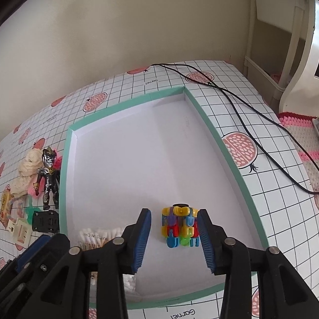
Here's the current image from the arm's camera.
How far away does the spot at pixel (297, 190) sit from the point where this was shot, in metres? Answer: 0.149 m.
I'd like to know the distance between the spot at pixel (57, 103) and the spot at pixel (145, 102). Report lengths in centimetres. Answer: 35.5 cm.
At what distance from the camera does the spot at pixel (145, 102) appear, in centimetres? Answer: 26.4 cm.
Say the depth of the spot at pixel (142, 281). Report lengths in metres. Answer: 0.132 m.
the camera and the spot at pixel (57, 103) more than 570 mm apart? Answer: No.
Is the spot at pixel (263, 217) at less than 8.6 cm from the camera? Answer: No.
